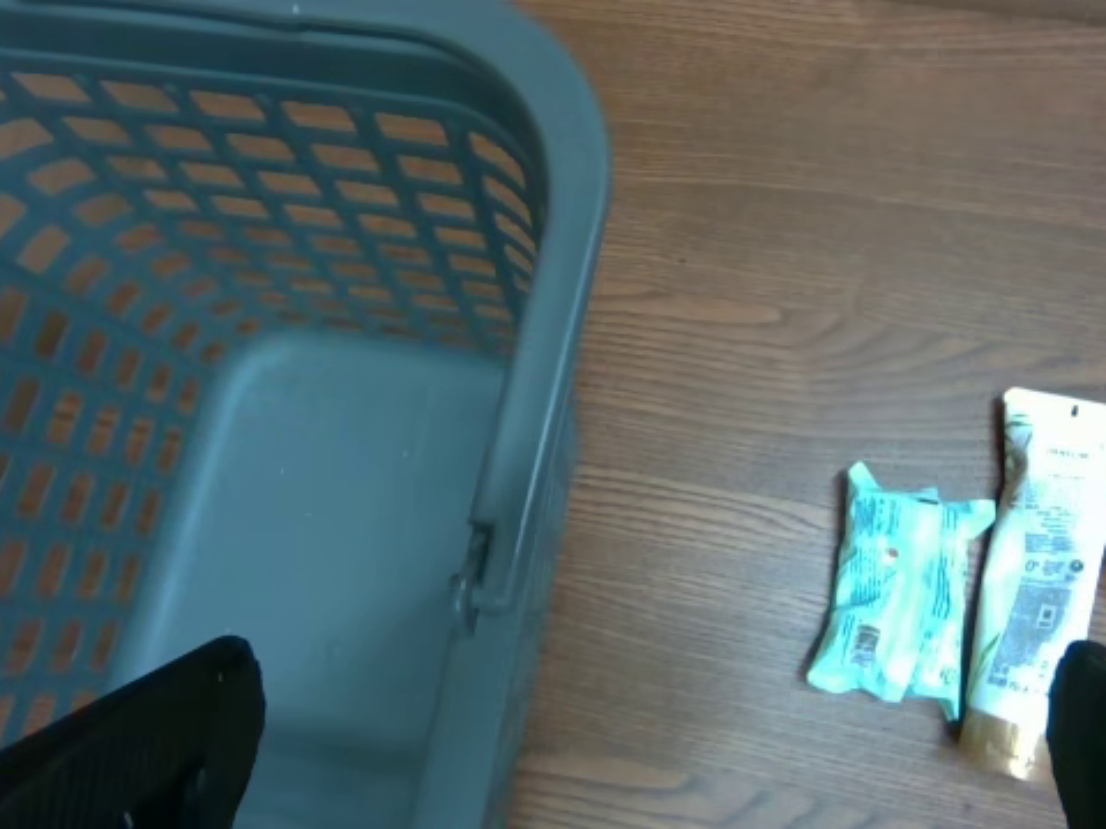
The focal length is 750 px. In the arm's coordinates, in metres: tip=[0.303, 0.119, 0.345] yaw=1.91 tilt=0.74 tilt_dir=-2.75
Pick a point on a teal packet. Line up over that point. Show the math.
Teal packet: pixel (897, 622)
Going straight down, the gripper lands at: (669, 645)
Offset right in the picture: about 0.123 m
Offset up in the picture: about 0.013 m
Picture right, in the arm's axes = (cos(yaw), sin(yaw)) = (cos(1.91), sin(1.91)) = (-0.333, 0.943)
Picture up, in the arm's axes = (-sin(yaw), cos(yaw)) = (-0.943, -0.333)
Move = offset right * picture right + offset up * picture up = 0.123 * (-0.333, 0.943) + 0.013 * (-0.943, -0.333) = (-0.053, 0.112) m
New position = tip + move = (0.303, 0.119) + (-0.053, 0.112) = (0.250, 0.231) m
Distance to move = sqrt((-0.053)^2 + 0.112^2) = 0.124 m
Lined up to begin with (within 0.02 m)? 0.124 >= 0.02, so no
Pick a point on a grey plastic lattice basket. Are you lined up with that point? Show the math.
Grey plastic lattice basket: pixel (256, 199)
Going straight down, the gripper lands at: (669, 645)
Offset right in the picture: about -0.177 m
Offset up in the picture: about 0.183 m
Picture right, in the arm's axes = (cos(yaw), sin(yaw)) = (cos(1.91), sin(1.91)) = (-0.333, 0.943)
Picture up, in the arm's axes = (-sin(yaw), cos(yaw)) = (-0.943, -0.333)
Move = offset right * picture right + offset up * picture up = -0.177 * (-0.333, 0.943) + 0.183 * (-0.943, -0.333) = (-0.114, -0.228) m
New position = tip + move = (0.303, 0.119) + (-0.114, -0.228) = (0.189, -0.109) m
Distance to move = sqrt((-0.114)^2 + (-0.228)^2) = 0.255 m
Lined up (within 0.02 m)? 0.255 >= 0.02, so no
